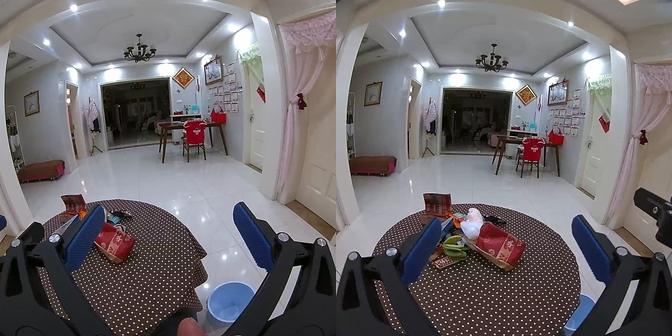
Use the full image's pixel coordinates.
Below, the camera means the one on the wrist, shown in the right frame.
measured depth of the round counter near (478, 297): 9.9 in
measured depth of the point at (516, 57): 119.7 in
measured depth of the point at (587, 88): 92.0 in
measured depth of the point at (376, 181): 86.2 in
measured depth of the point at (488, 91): 171.0 in
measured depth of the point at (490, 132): 213.7 in
